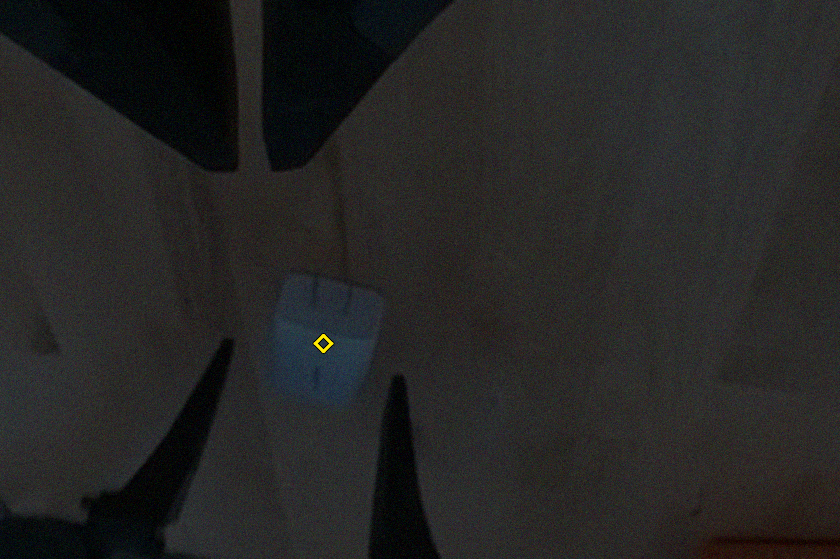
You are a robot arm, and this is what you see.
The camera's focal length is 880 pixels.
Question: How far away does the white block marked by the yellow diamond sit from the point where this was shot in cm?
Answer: 32.1 centimetres

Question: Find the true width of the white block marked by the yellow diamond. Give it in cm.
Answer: 3.8 centimetres

